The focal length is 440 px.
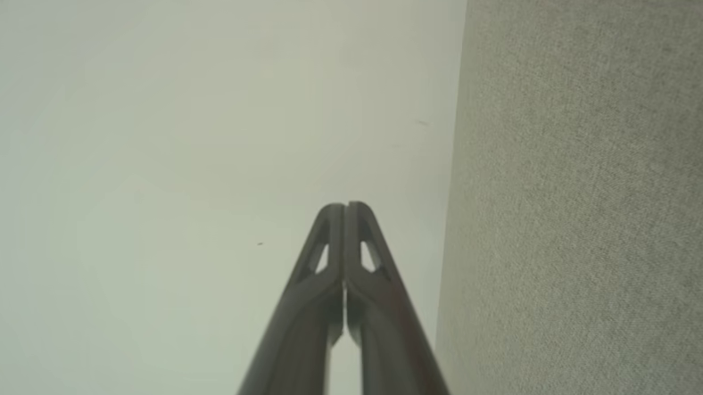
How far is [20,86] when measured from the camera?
46.0cm

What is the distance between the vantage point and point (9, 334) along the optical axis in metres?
0.550

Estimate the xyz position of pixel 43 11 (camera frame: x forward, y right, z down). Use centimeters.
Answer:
(43.6, -30.4, -18.5)

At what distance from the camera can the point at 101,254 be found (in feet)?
1.754

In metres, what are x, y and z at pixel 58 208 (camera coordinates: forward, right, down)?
(0.509, -0.337, 0.012)

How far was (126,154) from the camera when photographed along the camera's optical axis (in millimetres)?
499

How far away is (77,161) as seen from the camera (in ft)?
1.626

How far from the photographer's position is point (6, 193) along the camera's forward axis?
49.7cm

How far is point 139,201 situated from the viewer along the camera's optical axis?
0.519 meters

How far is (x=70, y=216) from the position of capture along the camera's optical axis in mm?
514

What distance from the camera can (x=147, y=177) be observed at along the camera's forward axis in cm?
51.1

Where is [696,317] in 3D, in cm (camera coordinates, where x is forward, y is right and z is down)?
(15.9, 13.0, 4.6)

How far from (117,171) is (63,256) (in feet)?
0.423
